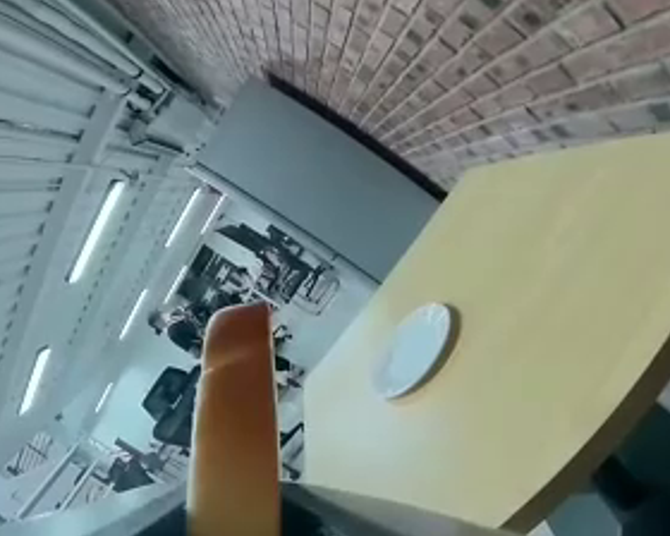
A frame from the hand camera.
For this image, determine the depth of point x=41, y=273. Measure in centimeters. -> Depth: 297.0 cm.
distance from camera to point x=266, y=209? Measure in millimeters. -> I'd estimate 1774 mm.
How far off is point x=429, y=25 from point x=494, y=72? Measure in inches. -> 6.6 in or so.
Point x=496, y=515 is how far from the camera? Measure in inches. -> Looks like 9.5 in.
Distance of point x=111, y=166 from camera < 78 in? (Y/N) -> N
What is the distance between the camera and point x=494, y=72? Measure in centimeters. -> Somewhere near 75.8 cm.
